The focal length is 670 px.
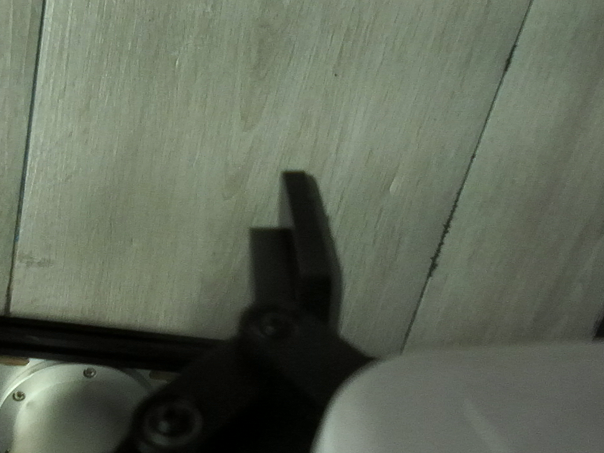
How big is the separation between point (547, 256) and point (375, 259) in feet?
0.460

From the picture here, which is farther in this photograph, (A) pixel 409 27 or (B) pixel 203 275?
(B) pixel 203 275

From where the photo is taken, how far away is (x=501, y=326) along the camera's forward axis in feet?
1.871

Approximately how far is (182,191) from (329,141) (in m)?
0.108

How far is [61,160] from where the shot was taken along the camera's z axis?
0.428 meters

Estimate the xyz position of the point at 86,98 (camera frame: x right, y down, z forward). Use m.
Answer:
(-0.138, -0.082, 0.414)

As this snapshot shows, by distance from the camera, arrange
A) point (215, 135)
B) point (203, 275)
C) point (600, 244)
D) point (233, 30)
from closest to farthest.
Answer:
point (233, 30), point (215, 135), point (203, 275), point (600, 244)

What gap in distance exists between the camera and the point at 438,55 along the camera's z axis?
454 mm

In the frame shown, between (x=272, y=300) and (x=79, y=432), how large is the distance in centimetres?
37.0

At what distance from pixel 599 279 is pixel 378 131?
0.236 metres

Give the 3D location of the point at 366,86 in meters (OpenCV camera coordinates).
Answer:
(0.042, -0.095, 0.453)

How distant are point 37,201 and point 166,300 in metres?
0.120

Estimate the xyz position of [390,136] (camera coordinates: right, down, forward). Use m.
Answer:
(0.061, -0.063, 0.473)

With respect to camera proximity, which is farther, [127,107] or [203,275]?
[203,275]

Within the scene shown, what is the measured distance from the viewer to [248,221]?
478mm

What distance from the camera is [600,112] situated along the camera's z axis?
500 millimetres

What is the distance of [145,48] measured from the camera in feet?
1.341

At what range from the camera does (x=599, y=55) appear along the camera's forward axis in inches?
18.89

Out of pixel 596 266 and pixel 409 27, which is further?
pixel 596 266

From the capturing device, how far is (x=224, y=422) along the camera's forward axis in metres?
0.098

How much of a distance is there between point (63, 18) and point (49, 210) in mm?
130

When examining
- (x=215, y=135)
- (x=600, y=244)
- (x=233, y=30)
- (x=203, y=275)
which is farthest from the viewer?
(x=600, y=244)

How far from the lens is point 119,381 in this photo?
495mm
